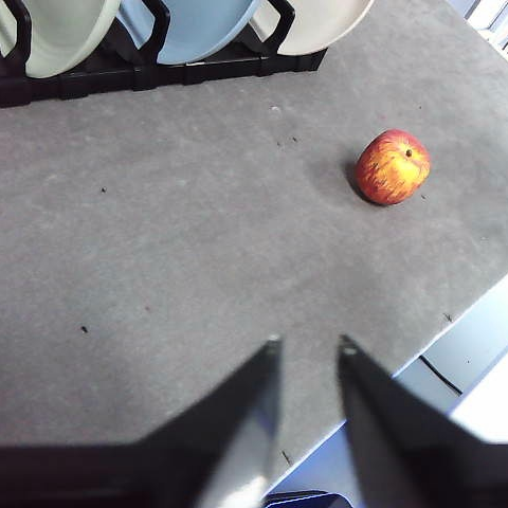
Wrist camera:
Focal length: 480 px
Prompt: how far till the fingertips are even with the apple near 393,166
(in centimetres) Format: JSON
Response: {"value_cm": 36.0}

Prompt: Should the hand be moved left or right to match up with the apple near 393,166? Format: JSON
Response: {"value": "right"}

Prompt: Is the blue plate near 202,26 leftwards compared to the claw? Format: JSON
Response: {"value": true}

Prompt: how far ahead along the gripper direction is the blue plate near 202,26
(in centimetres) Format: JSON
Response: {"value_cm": 38.4}

